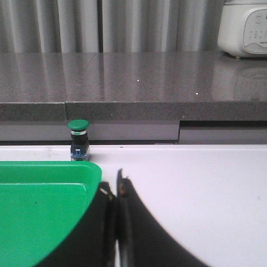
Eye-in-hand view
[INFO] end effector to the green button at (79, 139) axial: 34.1 cm
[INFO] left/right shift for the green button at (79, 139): Left: 5.8 cm
